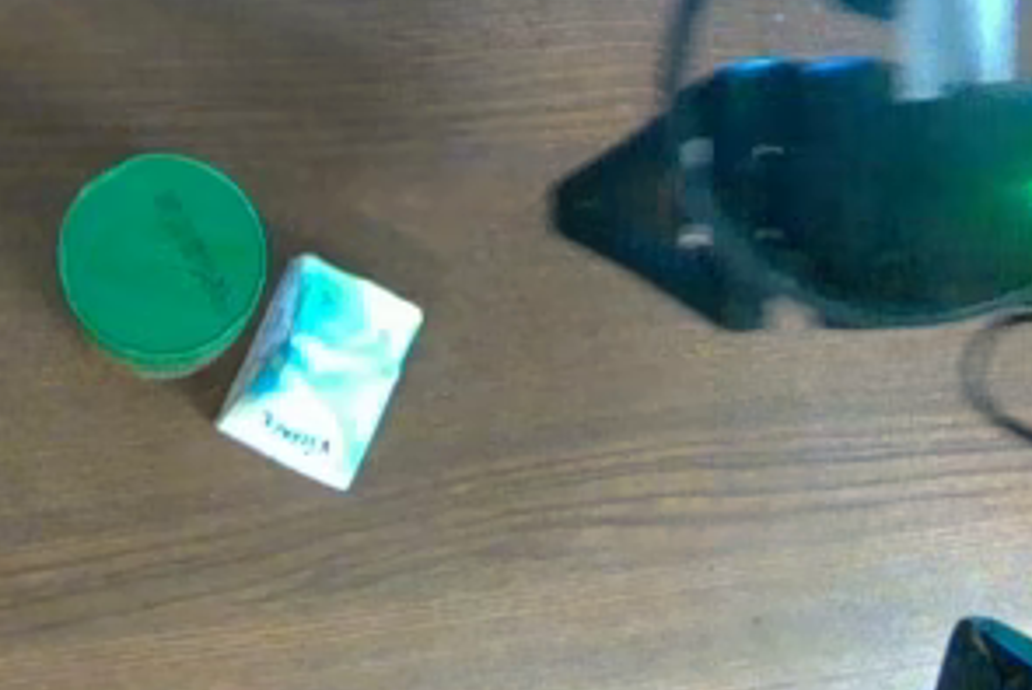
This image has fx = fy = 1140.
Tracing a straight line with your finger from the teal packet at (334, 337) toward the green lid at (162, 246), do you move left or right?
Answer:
left
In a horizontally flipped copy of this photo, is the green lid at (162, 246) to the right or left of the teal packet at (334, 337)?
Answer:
right
